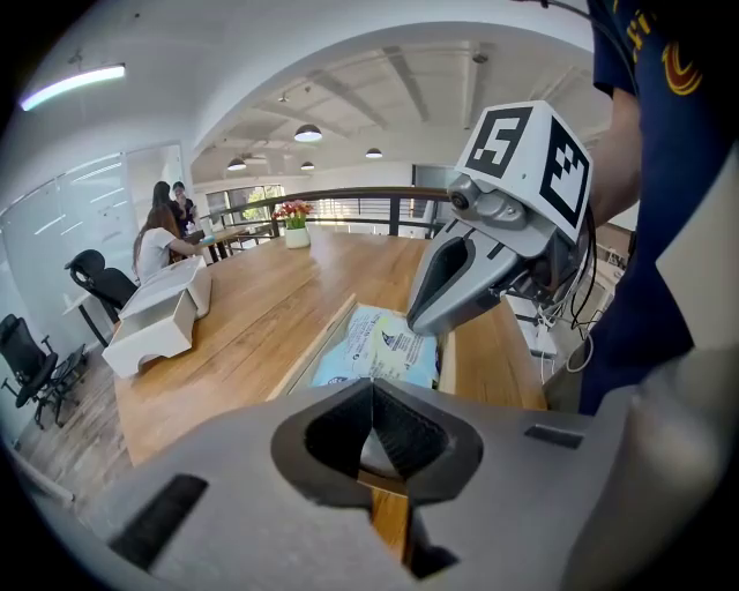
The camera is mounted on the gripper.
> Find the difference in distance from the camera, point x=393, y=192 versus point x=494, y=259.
about 35.6 in
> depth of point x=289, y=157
about 192.4 in
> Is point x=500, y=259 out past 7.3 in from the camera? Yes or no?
no
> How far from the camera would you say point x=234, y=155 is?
about 145.1 in
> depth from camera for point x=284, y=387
about 4.3 in
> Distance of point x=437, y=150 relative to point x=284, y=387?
about 267.9 in
